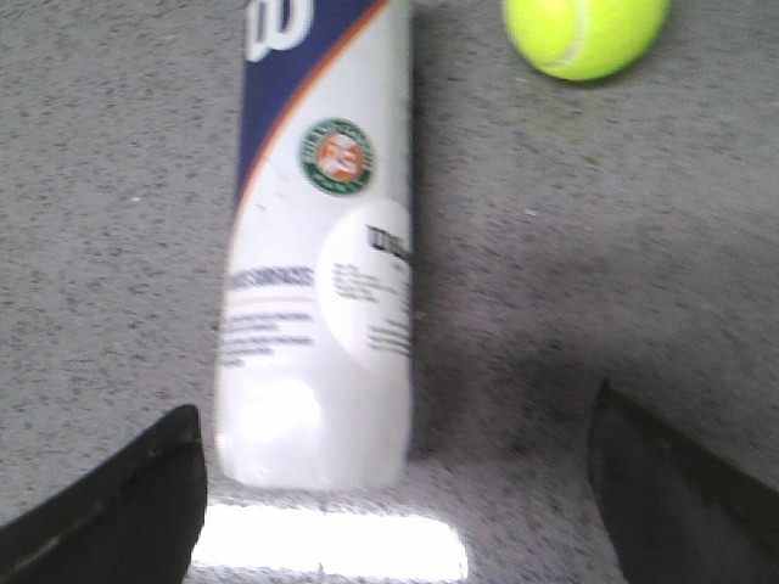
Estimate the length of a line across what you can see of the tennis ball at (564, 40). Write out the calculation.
Real size ~ 5.9 cm
Endpoints: (511, 40), (654, 40)
Size in the image = 654 - 511 = 143 px
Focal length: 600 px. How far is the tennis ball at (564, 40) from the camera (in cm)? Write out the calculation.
Distance from the camera = focal length * real size / size in the image = 600 * 5.9 / 143 = 24.8 cm
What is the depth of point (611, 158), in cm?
27.8
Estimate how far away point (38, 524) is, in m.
0.075
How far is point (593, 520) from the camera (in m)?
0.244
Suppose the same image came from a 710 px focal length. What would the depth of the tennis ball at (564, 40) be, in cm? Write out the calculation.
Distance from the camera = focal length * real size / size in the image = 710 * 5.9 / 143 = 29.3 cm
